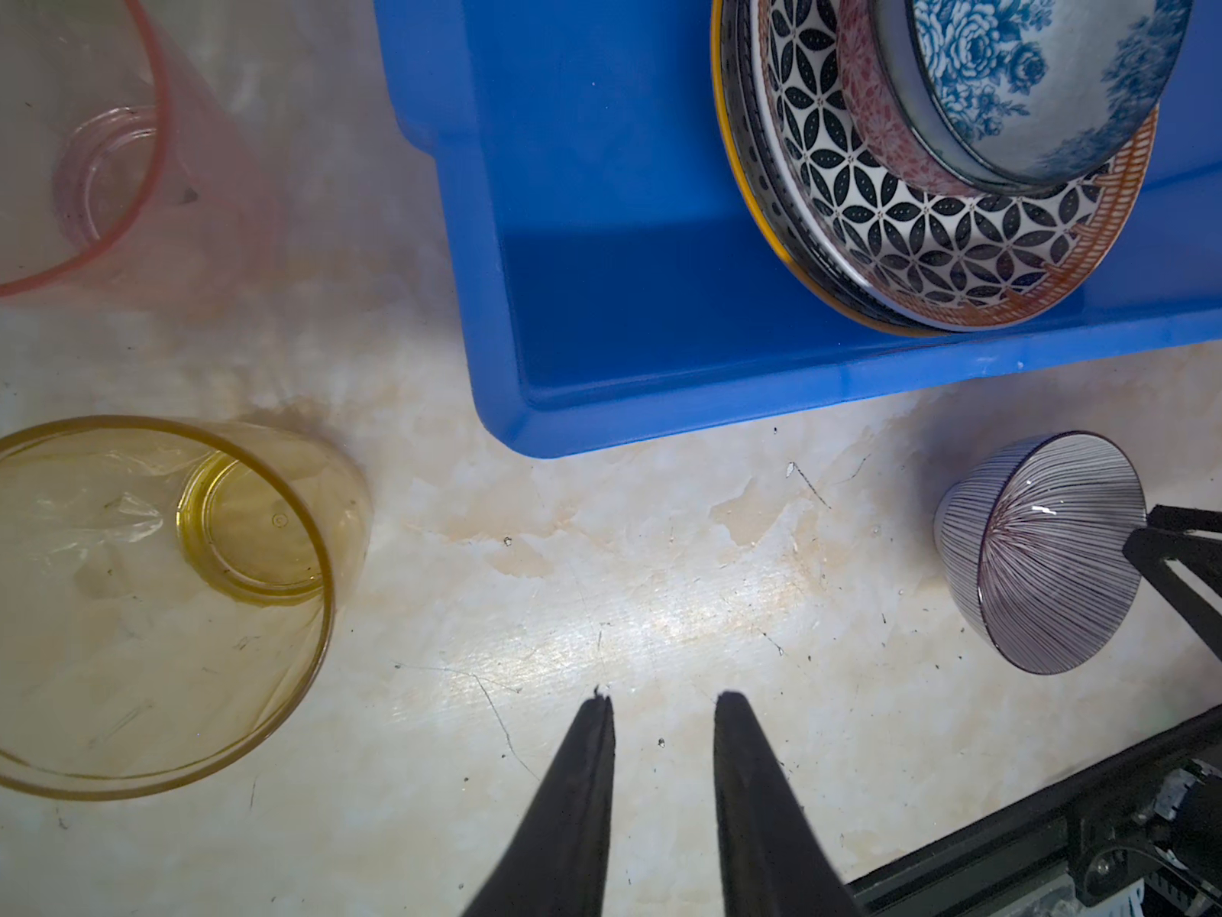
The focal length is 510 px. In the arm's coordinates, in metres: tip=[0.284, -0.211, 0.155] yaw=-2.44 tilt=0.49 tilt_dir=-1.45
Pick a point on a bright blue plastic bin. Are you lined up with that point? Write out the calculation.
Bright blue plastic bin: at (633, 413)
Spot straight below the gripper: (563, 539)
Offset right in the image ≈ 0.008 m
Offset up in the image ≈ 0.055 m
Image right, in the arm's axes = (cos(yaw), sin(yaw)) = (cos(-2.44), sin(-2.44)) = (-0.764, -0.645)
Image up, in the arm's axes = (-sin(yaw), cos(yaw)) = (0.645, -0.764)
Move = offset right * image right + offset up * image up = 0.008 * (-0.764, -0.645) + 0.055 * (0.645, -0.764) = (0.029, -0.047) m
New position = tip + move = (0.284, -0.211) + (0.029, -0.047) = (0.313, -0.258) m
Distance to move = sqrt(0.029^2 + (-0.047)^2) = 0.055 m
Lined up (within 0.02 m)? 0.055 >= 0.02, so no
